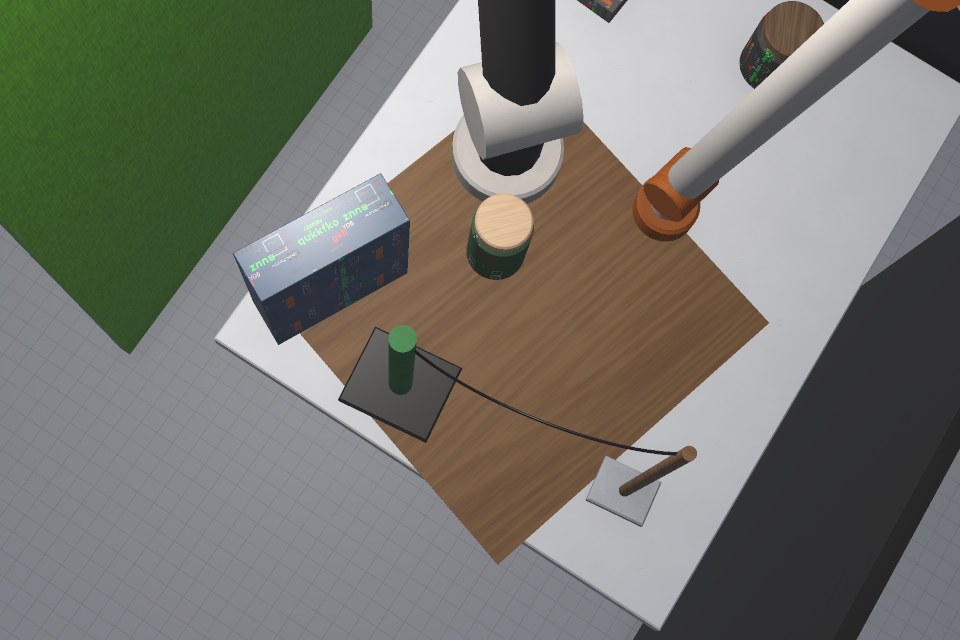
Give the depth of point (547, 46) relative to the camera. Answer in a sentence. It's 4.0 feet away.
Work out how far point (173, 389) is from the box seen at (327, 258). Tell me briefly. 3.7 feet
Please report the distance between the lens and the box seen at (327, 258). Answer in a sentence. The depth is 4.0 feet.
